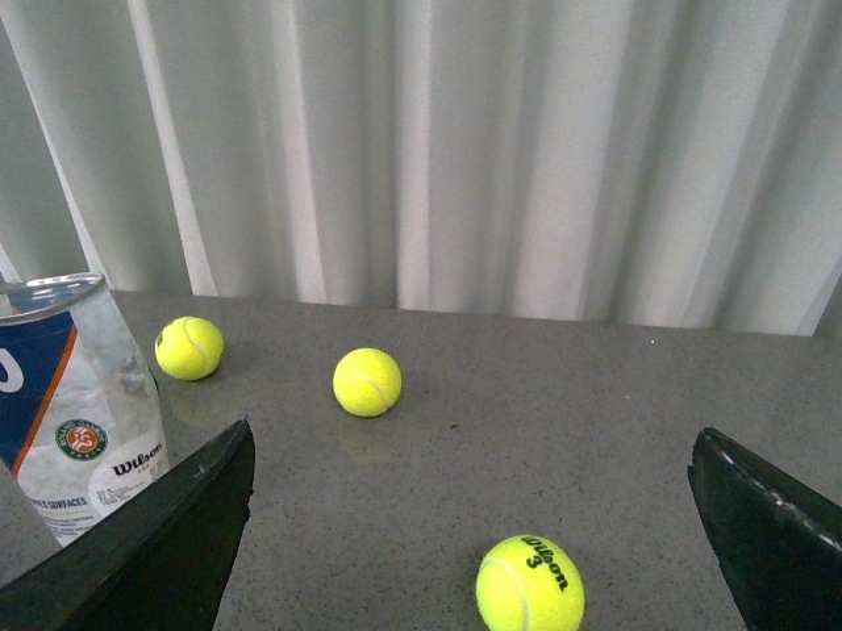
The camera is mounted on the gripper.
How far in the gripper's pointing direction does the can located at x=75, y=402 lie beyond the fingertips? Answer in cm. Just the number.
15.0

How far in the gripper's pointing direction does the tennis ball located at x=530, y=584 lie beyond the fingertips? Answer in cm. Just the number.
10.8

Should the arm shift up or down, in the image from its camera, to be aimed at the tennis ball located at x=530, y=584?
down

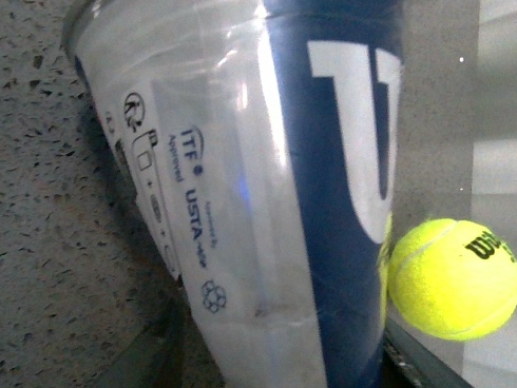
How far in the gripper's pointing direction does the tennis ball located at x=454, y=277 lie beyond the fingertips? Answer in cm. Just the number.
8.8

